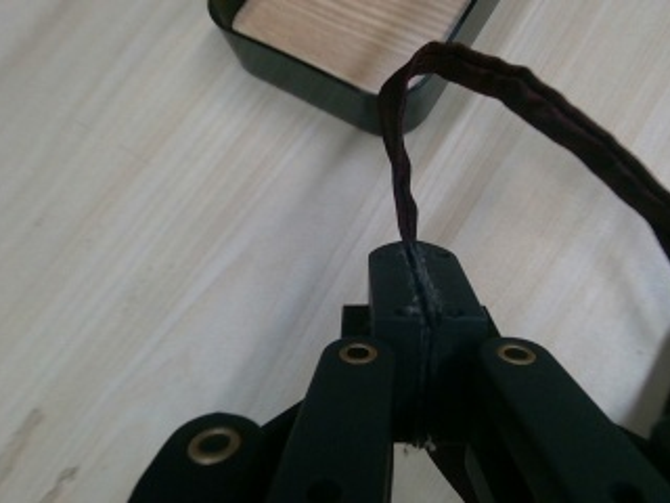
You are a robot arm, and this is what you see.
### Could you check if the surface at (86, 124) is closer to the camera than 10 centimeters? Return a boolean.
false

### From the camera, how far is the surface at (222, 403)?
17.3 centimeters

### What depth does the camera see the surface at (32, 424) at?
18.3 centimeters

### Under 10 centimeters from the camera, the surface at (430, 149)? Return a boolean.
false

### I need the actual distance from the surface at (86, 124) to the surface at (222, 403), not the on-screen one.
14.1 centimeters

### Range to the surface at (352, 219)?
18.3 centimeters

